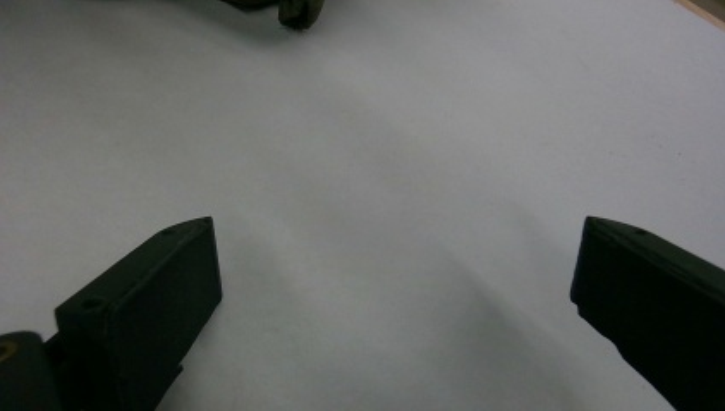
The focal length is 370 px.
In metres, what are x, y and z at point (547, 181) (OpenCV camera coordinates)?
(0.073, -0.010, 0.147)

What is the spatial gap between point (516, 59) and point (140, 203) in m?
0.18

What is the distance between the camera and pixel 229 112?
0.13 meters

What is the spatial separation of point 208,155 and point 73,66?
0.06 metres

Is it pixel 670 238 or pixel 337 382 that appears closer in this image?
pixel 337 382

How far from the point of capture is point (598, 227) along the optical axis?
3.16 inches

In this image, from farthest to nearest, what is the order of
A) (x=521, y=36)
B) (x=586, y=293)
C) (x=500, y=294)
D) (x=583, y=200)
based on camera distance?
1. (x=521, y=36)
2. (x=583, y=200)
3. (x=500, y=294)
4. (x=586, y=293)

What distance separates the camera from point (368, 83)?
0.491 feet

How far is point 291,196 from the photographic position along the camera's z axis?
11.5cm

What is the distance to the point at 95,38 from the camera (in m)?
0.13

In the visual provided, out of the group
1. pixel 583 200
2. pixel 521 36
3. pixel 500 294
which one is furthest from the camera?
pixel 521 36

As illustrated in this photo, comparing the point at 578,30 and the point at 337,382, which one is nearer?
the point at 337,382

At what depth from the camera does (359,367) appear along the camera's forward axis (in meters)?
0.10

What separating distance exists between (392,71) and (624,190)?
10.9 cm

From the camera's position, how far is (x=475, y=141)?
0.15 meters

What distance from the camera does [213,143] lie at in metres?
0.12

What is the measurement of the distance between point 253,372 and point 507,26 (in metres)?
0.20

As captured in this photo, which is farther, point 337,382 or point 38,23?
point 38,23

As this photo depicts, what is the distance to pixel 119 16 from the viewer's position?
135 mm

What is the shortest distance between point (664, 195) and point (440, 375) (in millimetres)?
135

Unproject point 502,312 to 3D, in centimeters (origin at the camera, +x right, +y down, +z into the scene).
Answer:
(4.3, 3.2, 11.3)

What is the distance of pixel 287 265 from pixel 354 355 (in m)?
0.03

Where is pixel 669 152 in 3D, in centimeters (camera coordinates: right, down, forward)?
(14.7, -2.6, 17.8)
